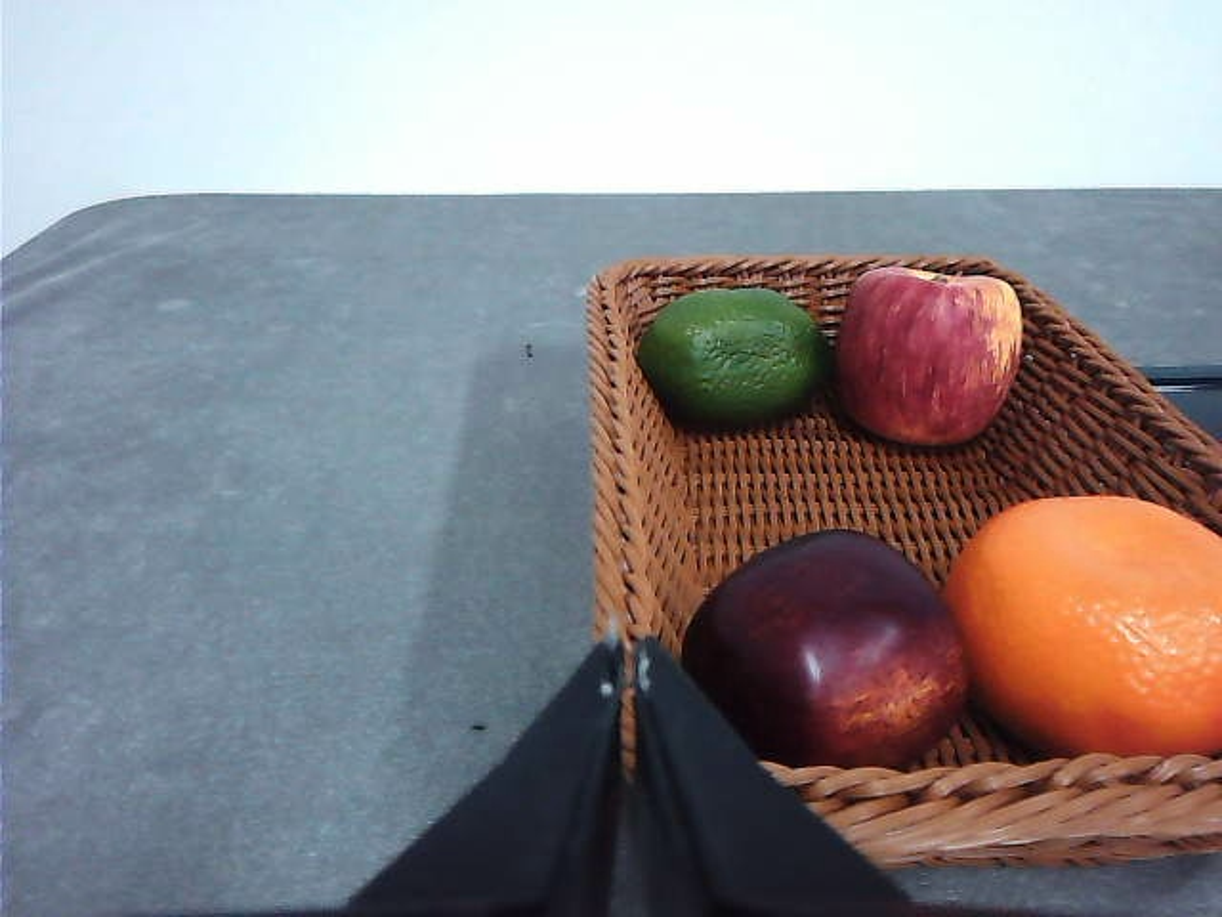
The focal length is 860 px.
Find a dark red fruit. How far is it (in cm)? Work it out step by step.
Location: (825, 648)
Edge pixels: (752, 561), (919, 757)
Span in pixels = √((919 - 752)² + (757 - 561)²) = 257 px
Physical span ≈ 5.9 cm
Depth = focal length × physical span / span in pixels = 860 × 5.9 / 257 = 19.7 cm
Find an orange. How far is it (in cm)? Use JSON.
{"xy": [1093, 623], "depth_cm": 20.6}
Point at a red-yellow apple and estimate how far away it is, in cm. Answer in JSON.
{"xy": [930, 352], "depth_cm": 33.0}
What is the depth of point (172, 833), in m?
0.230
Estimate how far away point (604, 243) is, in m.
0.619
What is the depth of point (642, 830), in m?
0.108
